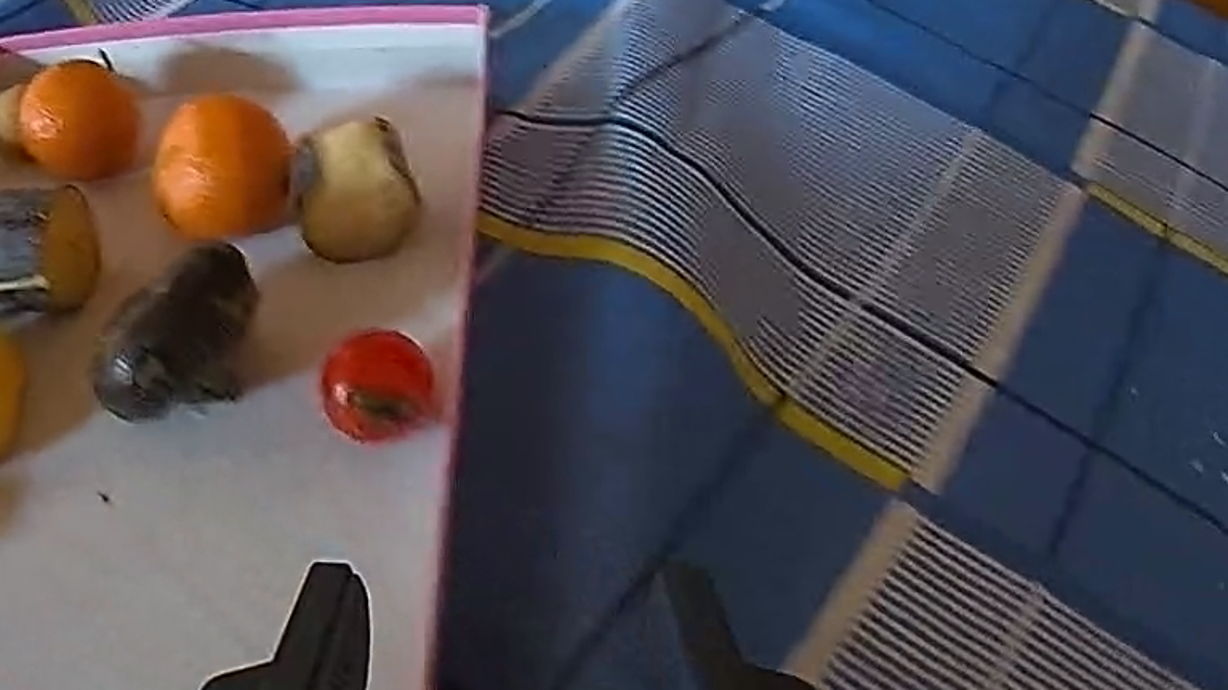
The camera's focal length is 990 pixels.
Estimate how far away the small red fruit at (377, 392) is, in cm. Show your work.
Real span ≈ 2.5 cm
Endpoints: (377, 330), (377, 441)
Span in pixels = 441 − 330 = 111 px
Depth = focal length × real span ÷ span in pixels = 990 × 2.5 ÷ 111 = 22.3 cm
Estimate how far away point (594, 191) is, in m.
0.267
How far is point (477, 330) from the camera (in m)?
0.250
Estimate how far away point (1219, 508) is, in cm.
21.2
